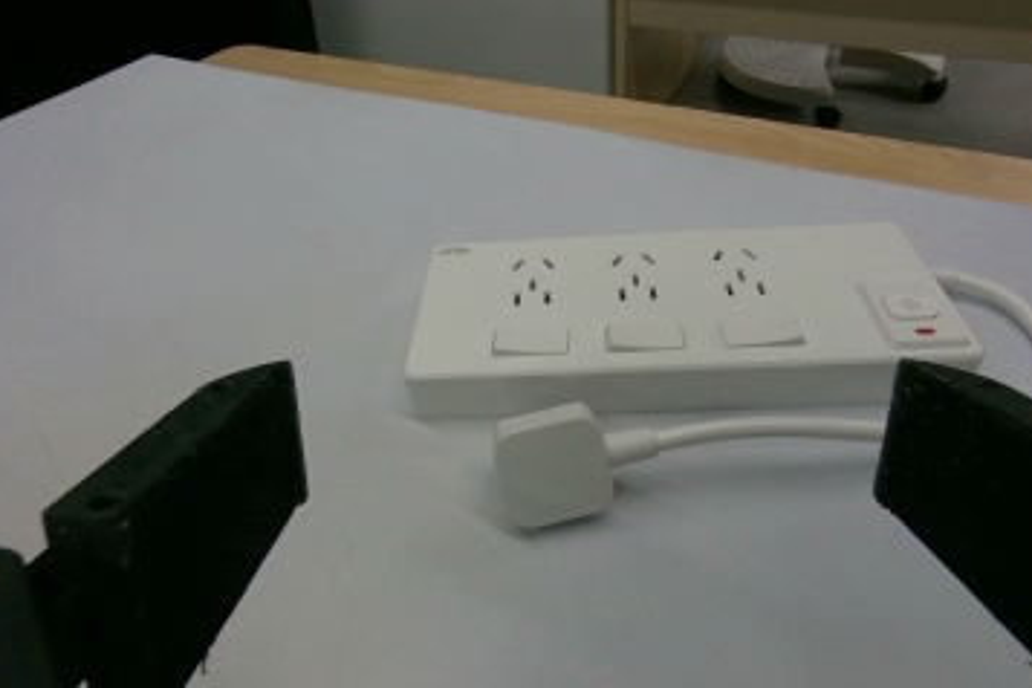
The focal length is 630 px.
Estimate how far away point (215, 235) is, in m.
0.363
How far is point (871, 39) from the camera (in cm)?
121.1
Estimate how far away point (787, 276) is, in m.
0.260
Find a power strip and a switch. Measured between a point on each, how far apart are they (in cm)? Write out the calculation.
Power strip: pixel (758, 319), depth ≈ 24.2 cm
Switch: pixel (631, 336), depth ≈ 24.0 cm
Gap in the image plane ≈ 5.0 cm
Depth gap = 24.2 − 24.0 = 0.2 cm
Straight-line distance = √(gap in the image plane² + depth gap²) = √(5.0² + 0.2²) = 5.0 cm
